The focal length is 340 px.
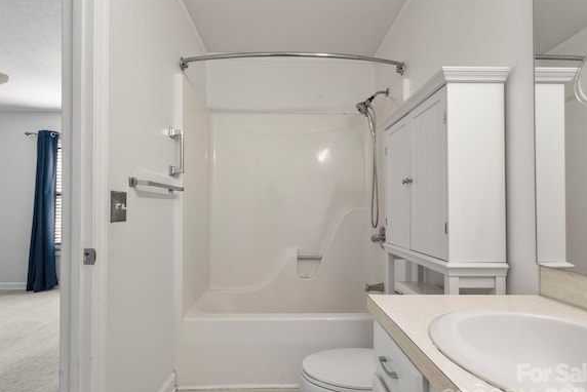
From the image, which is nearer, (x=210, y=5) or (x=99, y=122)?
(x=99, y=122)

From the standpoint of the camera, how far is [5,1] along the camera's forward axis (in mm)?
2210

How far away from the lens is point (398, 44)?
2.34 metres

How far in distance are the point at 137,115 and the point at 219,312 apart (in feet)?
5.83

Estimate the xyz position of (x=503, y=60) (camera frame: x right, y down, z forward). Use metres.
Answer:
(0.75, -0.48, 1.24)

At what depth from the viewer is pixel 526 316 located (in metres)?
0.80

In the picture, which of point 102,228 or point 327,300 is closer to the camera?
point 102,228

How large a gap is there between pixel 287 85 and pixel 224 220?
4.27 feet

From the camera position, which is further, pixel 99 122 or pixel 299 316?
pixel 299 316

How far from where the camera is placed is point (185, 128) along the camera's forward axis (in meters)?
2.20

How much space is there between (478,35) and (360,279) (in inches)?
78.9

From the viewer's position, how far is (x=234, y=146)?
3.04m

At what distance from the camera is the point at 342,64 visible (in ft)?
9.99

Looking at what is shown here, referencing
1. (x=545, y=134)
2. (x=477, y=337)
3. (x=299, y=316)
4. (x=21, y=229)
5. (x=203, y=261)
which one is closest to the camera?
(x=477, y=337)

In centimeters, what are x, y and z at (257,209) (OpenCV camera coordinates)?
(-32, 12, 303)

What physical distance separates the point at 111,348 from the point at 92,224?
494 mm

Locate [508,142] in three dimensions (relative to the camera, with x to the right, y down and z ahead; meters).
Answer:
(0.75, -0.19, 1.21)

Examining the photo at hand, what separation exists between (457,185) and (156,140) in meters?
1.42

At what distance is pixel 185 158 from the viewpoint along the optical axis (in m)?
2.23

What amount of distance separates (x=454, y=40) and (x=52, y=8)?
248 cm

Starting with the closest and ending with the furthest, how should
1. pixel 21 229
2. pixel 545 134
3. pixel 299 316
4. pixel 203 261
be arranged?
1. pixel 545 134
2. pixel 299 316
3. pixel 203 261
4. pixel 21 229

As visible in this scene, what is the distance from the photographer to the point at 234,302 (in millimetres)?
2810

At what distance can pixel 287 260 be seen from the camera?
9.51 ft
